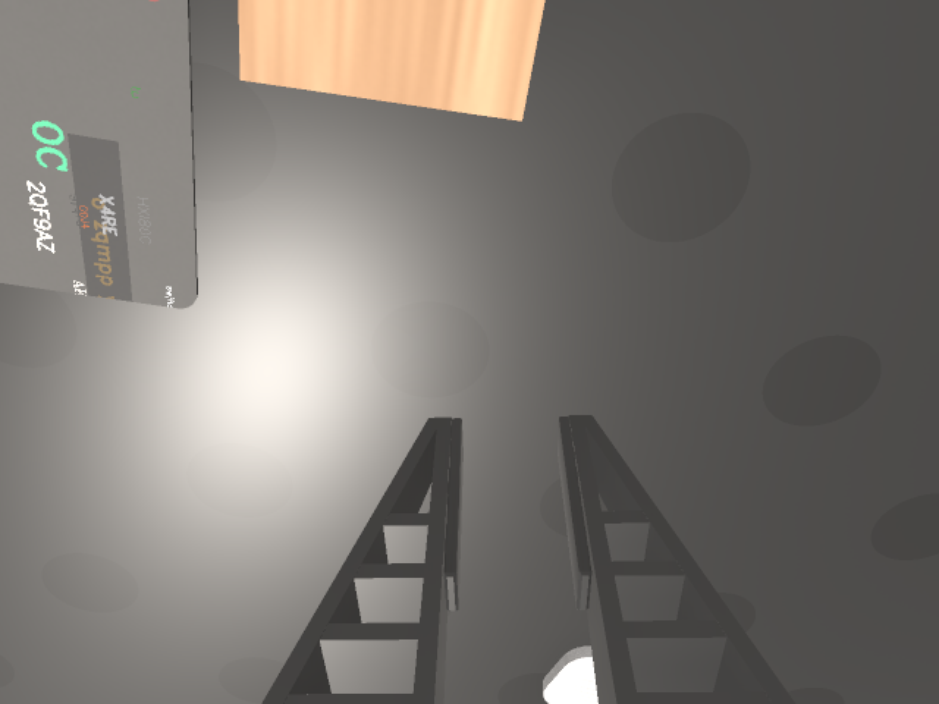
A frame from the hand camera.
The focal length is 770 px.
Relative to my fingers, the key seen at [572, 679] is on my right.
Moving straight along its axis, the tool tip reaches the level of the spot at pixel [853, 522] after 0.033m.
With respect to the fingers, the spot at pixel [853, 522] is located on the right.
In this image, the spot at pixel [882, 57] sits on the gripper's right.
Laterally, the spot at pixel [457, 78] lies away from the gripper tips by 0.007m to the left.
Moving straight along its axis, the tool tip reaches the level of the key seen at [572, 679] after 0.031m.
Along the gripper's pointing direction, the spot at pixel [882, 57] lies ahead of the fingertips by 0.031m.
